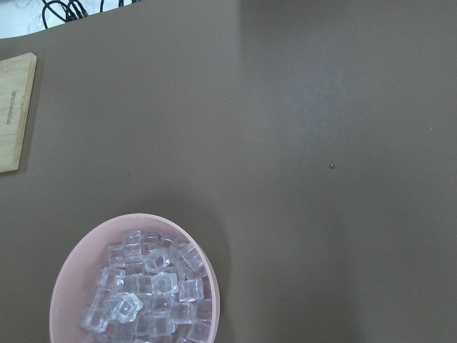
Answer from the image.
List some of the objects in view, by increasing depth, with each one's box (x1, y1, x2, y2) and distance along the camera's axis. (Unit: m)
clear plastic ice cube: [195, 299, 212, 321]; 0.362 m
clear plastic ice cube: [149, 314, 175, 337]; 0.366 m
clear plastic ice cube: [106, 293, 143, 323]; 0.367 m
clear plastic ice cube: [171, 302, 196, 324]; 0.368 m
clear plastic ice cube: [179, 279, 204, 302]; 0.372 m
clear plastic ice cube: [151, 272, 179, 295]; 0.377 m
clear plastic ice cube: [181, 244, 204, 272]; 0.381 m
clear plastic ice cube: [79, 307, 108, 333]; 0.382 m
clear plastic ice cube: [144, 249, 170, 272]; 0.392 m
pink bowl: [49, 214, 220, 343]; 0.401 m
clear plastic ice cube: [125, 261, 144, 275]; 0.403 m
clear plastic ice cube: [96, 267, 125, 289]; 0.405 m
clear plastic ice cube: [160, 234, 178, 248]; 0.407 m
clear plastic ice cube: [141, 232, 160, 255]; 0.411 m
clear plastic ice cube: [123, 230, 142, 244]; 0.413 m
clear plastic ice cube: [108, 244, 125, 268]; 0.414 m
wooden cutting board: [0, 53, 36, 172]; 0.643 m

